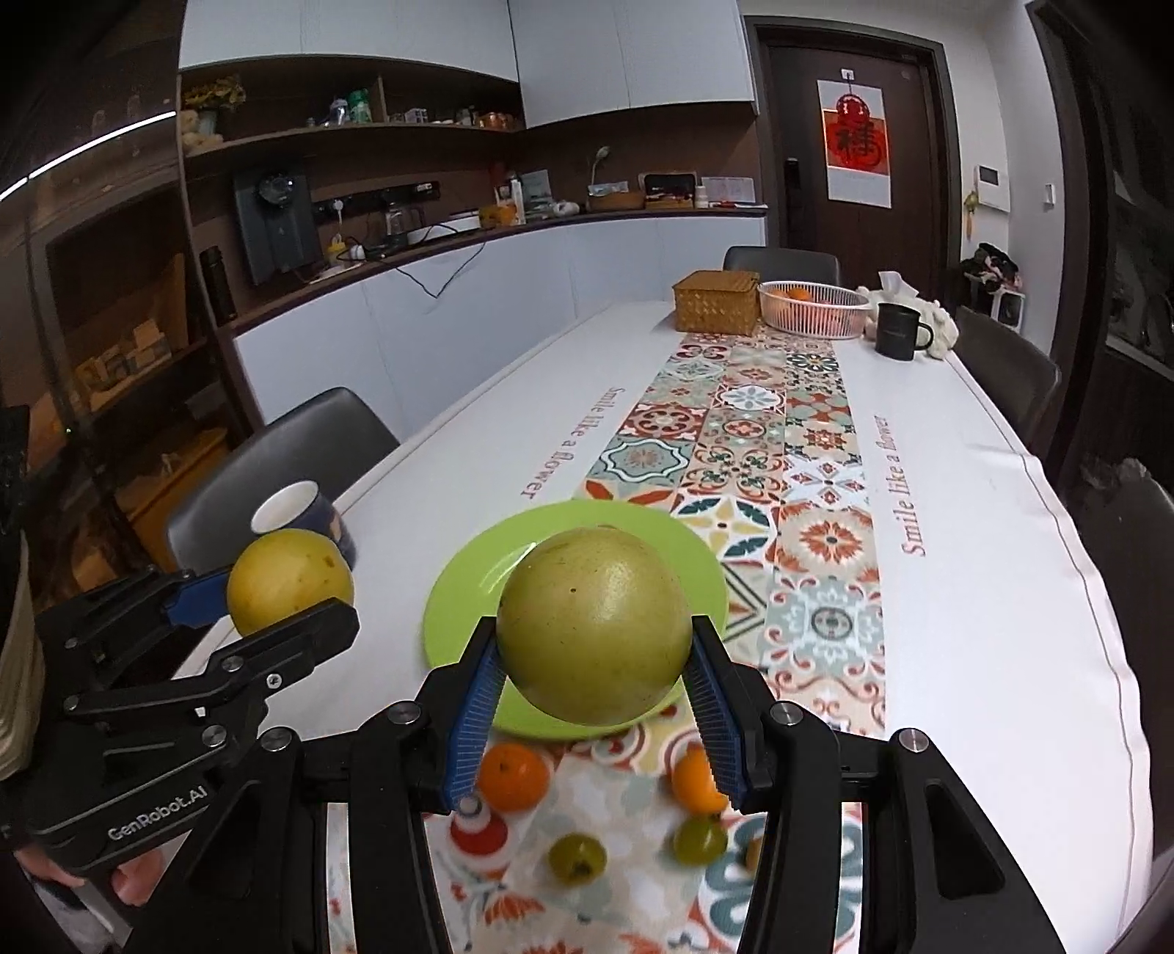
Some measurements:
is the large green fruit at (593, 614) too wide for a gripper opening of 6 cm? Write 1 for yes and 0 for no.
0

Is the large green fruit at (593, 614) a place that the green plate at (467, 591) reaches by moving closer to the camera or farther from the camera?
closer

